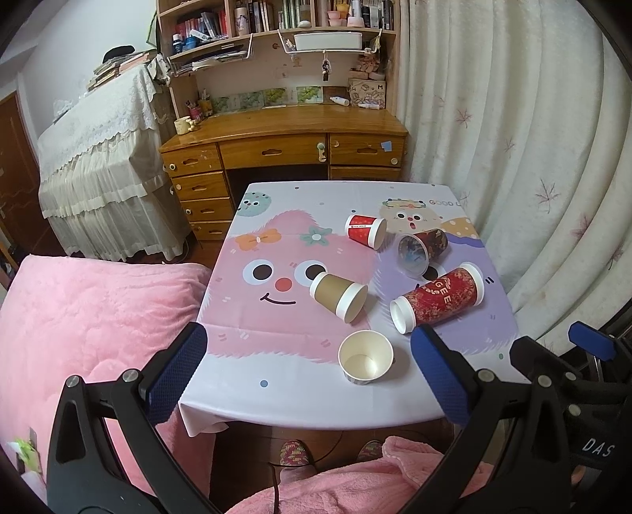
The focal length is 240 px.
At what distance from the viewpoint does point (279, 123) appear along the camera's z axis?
1.036m

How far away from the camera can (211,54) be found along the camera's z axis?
0.911 meters

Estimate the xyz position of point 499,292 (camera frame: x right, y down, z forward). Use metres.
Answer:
(0.440, 0.100, 0.429)

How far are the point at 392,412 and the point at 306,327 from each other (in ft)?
0.710

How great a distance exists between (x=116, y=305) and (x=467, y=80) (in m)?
1.282

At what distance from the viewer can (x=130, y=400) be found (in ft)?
0.167

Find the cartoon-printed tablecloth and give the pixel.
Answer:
[277,399]

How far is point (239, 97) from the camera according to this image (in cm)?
128.7

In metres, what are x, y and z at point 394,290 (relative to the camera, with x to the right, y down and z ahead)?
(0.172, 0.082, 0.469)

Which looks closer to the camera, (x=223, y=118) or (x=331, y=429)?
(x=331, y=429)

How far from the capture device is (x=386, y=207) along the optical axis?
2.136ft

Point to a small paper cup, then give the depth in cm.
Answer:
[365, 362], 37.1 cm

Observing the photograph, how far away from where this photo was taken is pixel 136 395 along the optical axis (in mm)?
56

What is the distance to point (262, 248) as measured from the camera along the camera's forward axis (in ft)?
1.868

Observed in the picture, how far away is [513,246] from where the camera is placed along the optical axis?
0.404m

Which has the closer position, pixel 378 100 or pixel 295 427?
pixel 295 427

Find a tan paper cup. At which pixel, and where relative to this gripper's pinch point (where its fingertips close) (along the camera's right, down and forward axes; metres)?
(340,295), offset (0.051, 0.042, 0.265)

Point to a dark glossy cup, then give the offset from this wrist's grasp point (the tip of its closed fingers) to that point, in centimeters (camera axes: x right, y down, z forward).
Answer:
(423, 247), offset (21.7, -3.9, 29.7)

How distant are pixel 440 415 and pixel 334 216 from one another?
524 millimetres

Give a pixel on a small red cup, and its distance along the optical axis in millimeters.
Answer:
(365, 230), 514 millimeters

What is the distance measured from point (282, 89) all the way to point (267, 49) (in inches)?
11.55

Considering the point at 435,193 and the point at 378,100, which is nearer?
the point at 435,193
